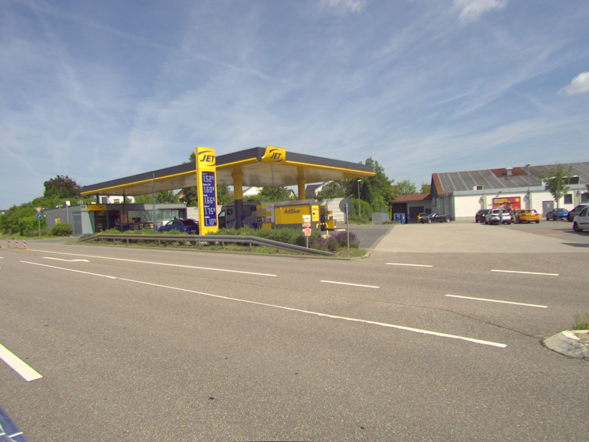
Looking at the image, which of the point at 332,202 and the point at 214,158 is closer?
the point at 214,158

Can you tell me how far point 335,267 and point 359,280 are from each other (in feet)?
8.96

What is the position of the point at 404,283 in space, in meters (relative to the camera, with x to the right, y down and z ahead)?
(2.49, 1.39, 8.51)

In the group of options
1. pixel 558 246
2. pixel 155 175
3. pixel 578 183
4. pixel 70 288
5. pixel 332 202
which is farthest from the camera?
pixel 578 183

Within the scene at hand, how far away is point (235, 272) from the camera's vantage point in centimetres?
1092

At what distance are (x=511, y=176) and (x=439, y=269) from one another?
64.7 m

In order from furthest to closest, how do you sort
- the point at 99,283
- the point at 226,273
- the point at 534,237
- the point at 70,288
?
the point at 534,237 → the point at 226,273 → the point at 99,283 → the point at 70,288

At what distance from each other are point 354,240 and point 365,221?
36537mm

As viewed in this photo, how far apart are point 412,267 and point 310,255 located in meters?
4.70

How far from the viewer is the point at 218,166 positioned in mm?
25746

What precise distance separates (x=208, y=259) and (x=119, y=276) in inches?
196

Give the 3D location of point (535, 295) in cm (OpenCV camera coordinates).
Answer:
(431, 130, 680)

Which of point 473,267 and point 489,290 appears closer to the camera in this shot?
point 489,290

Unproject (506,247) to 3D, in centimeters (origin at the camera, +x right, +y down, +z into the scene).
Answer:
(930, 112, 1665)

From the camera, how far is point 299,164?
87.6 ft

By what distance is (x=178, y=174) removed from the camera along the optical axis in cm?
2917

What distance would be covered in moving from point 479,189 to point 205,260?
175 feet

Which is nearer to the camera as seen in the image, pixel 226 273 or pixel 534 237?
pixel 226 273

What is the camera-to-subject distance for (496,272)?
971 cm

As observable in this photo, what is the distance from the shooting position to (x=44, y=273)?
38.0 ft

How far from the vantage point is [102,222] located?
41.5 m

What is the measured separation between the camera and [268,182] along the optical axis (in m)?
36.9

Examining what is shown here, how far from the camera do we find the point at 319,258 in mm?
14196
